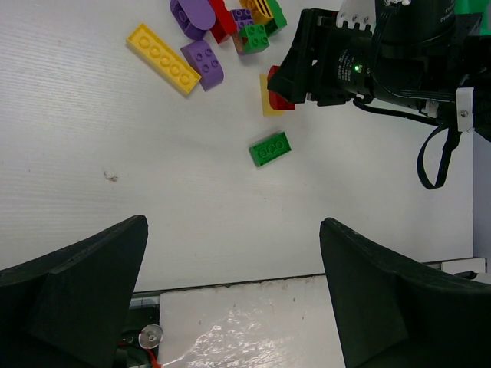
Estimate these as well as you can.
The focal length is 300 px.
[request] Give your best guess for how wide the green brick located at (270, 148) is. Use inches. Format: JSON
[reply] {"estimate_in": 1.3}
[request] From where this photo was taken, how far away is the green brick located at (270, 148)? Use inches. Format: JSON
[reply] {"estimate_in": 17.5}
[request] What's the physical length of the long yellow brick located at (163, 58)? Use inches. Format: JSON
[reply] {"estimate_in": 3.8}
